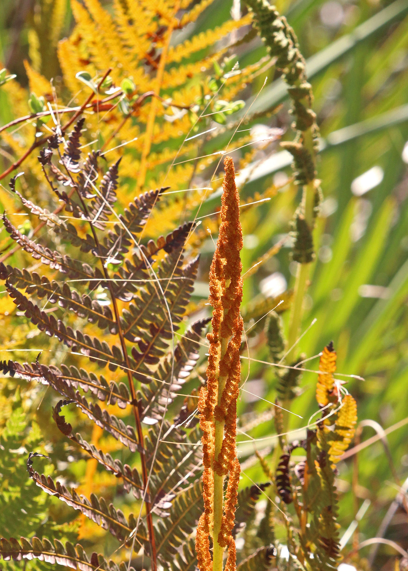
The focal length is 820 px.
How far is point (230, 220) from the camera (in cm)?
41.0
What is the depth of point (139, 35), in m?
0.654
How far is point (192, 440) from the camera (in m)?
0.501
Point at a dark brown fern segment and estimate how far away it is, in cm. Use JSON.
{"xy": [92, 507], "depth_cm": 46.3}
